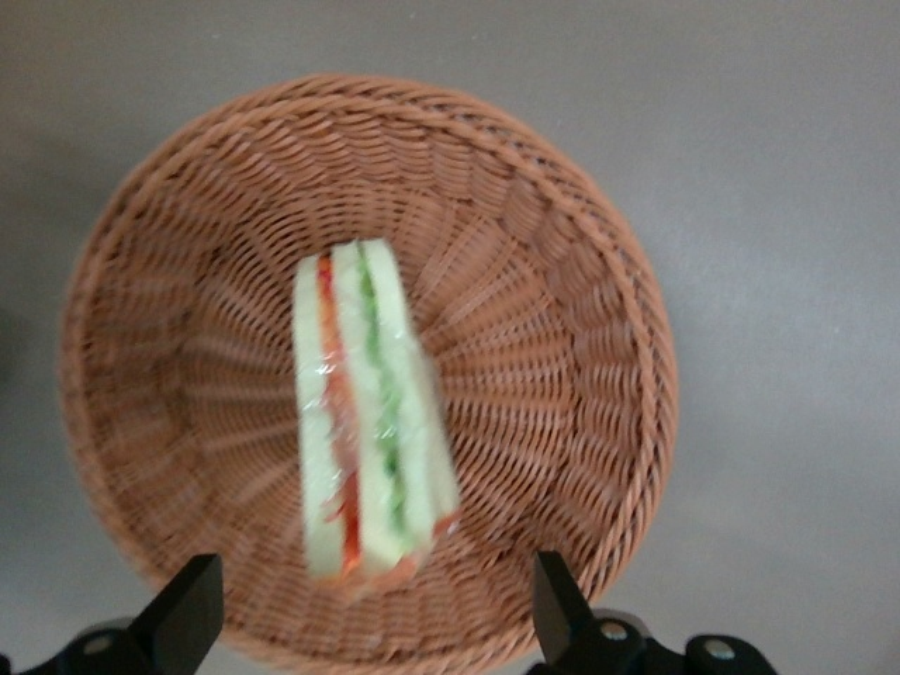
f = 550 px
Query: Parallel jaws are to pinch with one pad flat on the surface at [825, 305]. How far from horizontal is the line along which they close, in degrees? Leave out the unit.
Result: 90
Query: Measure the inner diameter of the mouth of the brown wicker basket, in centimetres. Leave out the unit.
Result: 27
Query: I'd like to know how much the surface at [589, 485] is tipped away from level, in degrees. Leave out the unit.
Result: 66
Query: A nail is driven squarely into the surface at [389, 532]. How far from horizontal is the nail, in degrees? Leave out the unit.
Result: 64
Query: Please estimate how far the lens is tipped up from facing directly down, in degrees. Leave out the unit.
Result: 10
